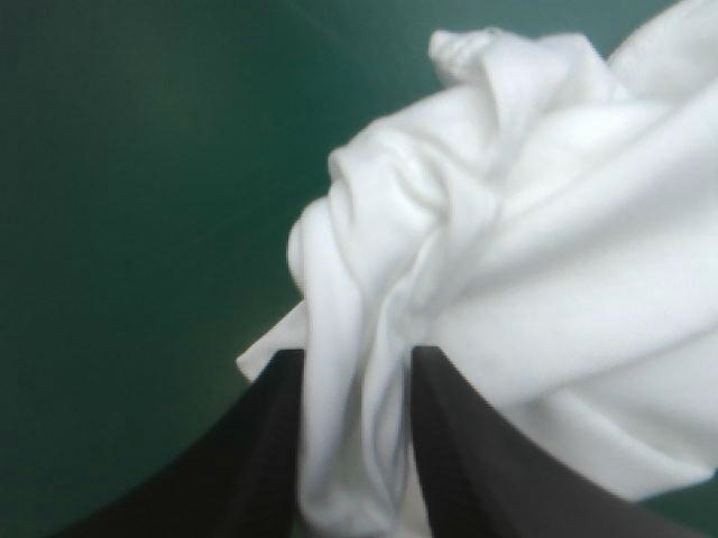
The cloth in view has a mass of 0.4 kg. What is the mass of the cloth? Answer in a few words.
0.4 kg
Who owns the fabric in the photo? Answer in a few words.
Can't tell from the photo
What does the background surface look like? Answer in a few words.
Plain, dark green surface
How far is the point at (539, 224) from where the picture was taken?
0.132 meters.
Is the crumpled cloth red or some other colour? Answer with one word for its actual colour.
White
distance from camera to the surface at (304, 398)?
0.111 meters.
